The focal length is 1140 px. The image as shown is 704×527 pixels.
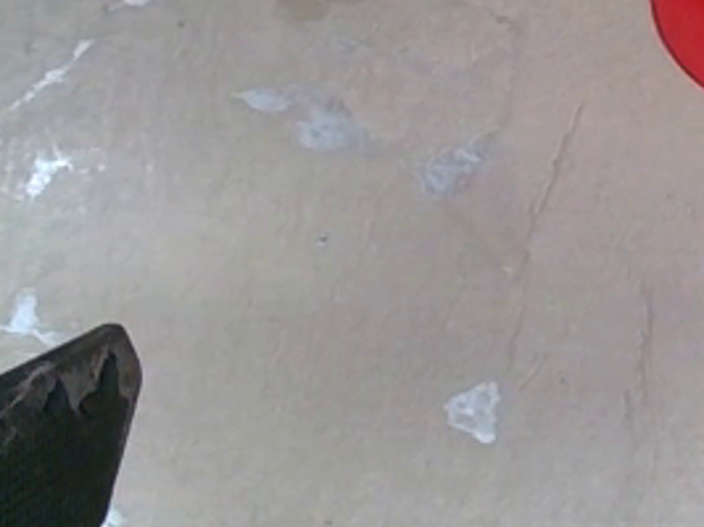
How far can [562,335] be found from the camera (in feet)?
1.087

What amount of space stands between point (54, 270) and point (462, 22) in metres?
0.129

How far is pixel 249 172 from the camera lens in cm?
31.9

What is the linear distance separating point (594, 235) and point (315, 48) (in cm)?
9.7

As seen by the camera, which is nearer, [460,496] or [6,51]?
[6,51]

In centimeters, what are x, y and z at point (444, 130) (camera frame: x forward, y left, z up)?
(32.4, -2.7, 3.8)

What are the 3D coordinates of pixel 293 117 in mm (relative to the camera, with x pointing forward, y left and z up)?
(319, 15, 41)

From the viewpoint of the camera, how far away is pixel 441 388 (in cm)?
32.8

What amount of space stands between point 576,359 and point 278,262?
9.1 centimetres

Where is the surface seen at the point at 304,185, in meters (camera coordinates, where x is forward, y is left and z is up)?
(0.321, 0.012, 0.022)

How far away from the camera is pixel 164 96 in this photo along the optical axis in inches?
12.41

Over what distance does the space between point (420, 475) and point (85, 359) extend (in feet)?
0.656

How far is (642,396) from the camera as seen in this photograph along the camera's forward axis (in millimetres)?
335

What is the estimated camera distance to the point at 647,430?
33.6 centimetres

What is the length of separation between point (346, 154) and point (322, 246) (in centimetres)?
2.6

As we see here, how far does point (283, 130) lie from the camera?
0.319m

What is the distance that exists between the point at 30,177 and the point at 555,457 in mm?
164

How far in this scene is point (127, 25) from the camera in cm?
31.3

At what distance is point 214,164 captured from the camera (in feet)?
1.042
